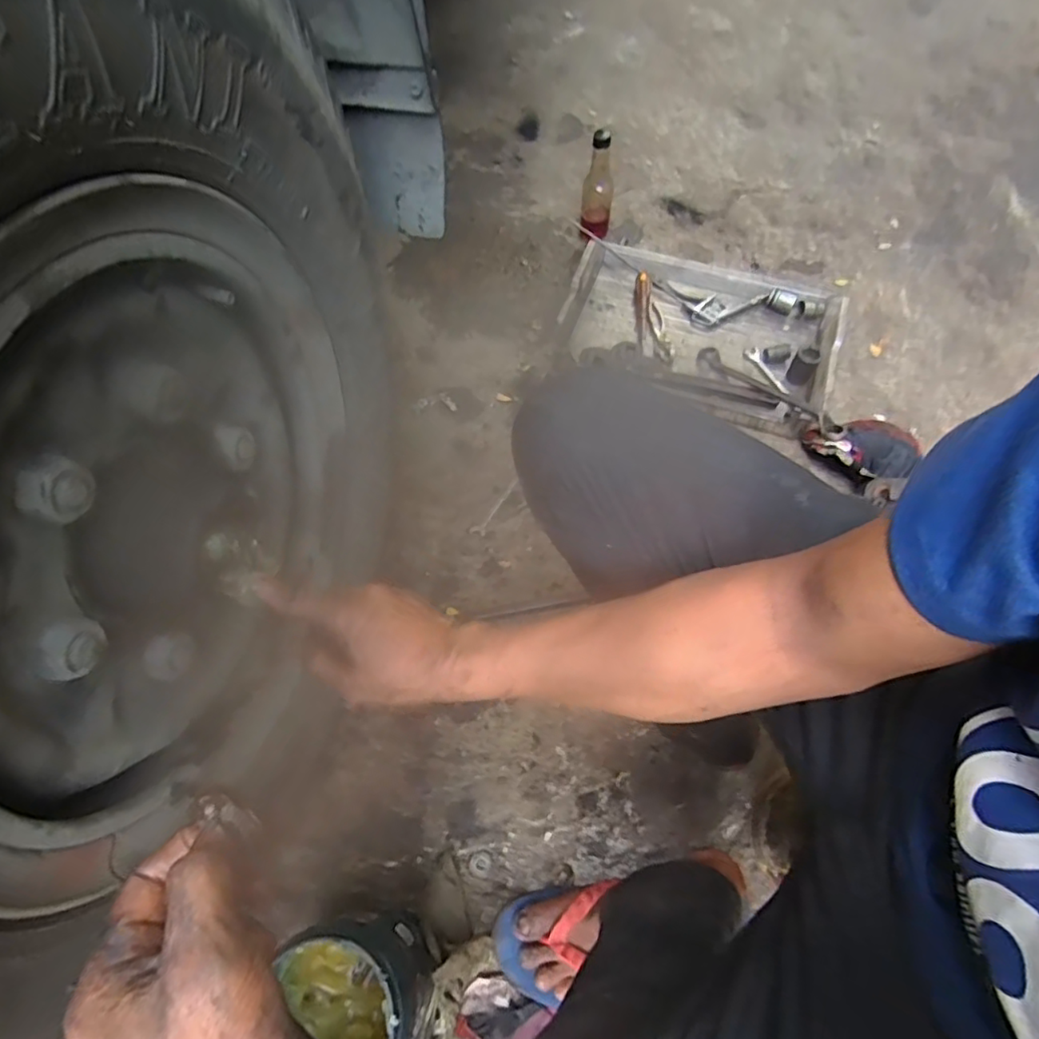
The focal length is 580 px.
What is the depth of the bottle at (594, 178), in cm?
103.9
